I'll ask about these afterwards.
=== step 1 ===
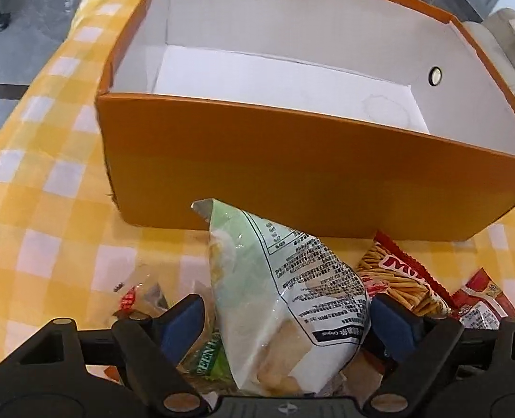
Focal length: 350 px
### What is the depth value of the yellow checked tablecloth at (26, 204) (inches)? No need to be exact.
8

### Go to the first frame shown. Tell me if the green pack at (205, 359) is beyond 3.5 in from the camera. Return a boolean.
true

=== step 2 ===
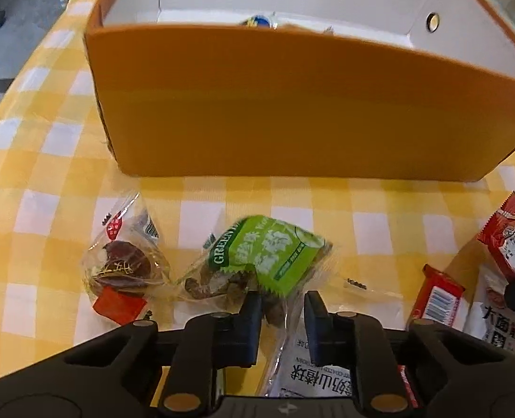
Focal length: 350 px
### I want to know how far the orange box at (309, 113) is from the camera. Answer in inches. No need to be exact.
7

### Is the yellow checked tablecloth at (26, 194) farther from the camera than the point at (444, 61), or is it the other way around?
yellow checked tablecloth at (26, 194)

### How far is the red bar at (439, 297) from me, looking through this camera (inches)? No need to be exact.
8

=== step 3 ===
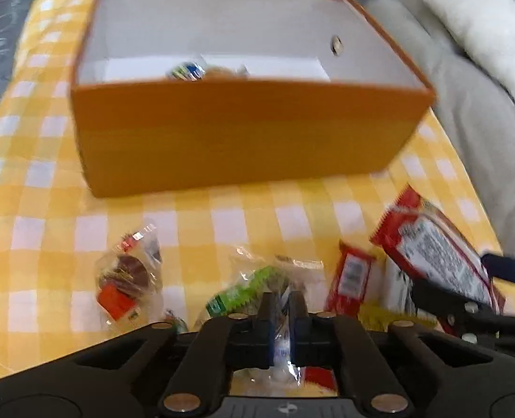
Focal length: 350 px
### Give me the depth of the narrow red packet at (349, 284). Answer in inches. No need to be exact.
10

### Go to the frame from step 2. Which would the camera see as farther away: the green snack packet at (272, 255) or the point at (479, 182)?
point at (479, 182)

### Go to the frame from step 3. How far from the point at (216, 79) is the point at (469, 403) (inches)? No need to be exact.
8

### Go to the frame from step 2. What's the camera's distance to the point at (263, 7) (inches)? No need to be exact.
13

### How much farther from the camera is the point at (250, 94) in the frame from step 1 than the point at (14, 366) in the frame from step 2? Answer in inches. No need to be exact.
6

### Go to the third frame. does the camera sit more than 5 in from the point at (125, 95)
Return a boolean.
true

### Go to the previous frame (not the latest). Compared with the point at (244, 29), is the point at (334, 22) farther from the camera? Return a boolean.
true

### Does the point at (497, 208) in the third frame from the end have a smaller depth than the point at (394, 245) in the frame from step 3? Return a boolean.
false

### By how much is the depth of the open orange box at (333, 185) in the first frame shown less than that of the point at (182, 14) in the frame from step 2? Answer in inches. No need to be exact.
5

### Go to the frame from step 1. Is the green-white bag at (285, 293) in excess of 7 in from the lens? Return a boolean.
false

